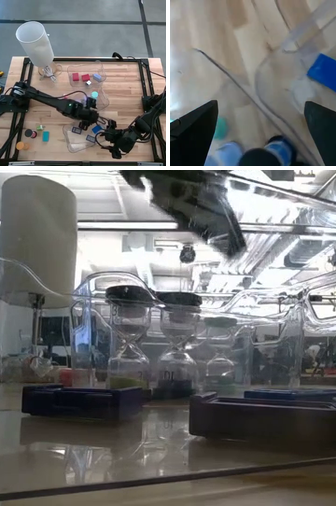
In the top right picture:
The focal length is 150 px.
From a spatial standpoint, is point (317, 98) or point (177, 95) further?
point (177, 95)

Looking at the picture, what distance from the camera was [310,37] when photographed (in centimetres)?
23.9

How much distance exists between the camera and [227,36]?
302mm

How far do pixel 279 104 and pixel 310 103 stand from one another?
0.141 metres

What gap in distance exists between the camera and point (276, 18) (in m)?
0.266

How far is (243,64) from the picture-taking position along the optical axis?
278 millimetres

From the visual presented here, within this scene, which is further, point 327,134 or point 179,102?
point 179,102

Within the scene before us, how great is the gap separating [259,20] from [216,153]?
0.249m

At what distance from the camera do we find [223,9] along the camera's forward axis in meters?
0.318

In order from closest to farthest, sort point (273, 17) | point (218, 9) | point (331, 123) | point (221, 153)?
point (331, 123) < point (221, 153) < point (273, 17) < point (218, 9)

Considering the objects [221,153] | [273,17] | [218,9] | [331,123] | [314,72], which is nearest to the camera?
[331,123]

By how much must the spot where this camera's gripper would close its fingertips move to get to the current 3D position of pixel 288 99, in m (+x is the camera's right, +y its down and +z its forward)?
(0.049, 0.006, 0.127)

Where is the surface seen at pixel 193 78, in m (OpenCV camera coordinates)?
(-0.129, -0.010, 0.320)

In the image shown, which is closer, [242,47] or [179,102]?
[242,47]

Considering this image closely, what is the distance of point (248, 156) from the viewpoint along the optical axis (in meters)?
0.140

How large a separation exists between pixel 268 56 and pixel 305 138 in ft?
0.463

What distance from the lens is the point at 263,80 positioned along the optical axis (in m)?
0.258

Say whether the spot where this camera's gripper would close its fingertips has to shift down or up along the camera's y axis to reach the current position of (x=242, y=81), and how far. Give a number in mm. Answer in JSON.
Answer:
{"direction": "up", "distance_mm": 24}

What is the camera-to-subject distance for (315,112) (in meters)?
0.092

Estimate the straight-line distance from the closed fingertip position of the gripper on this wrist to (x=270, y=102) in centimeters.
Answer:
14.0

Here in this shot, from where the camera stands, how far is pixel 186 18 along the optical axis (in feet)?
1.176

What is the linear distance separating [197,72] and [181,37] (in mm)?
109

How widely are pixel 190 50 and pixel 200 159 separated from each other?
0.310 metres

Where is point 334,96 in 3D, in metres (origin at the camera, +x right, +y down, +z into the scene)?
(0.115, 0.019, 0.212)

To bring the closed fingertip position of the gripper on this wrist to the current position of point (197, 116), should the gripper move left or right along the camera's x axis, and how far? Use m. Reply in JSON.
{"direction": "left", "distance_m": 0.036}

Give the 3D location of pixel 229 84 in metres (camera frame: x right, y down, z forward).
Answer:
(-0.044, 0.004, 0.282)

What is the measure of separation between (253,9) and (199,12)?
0.139m
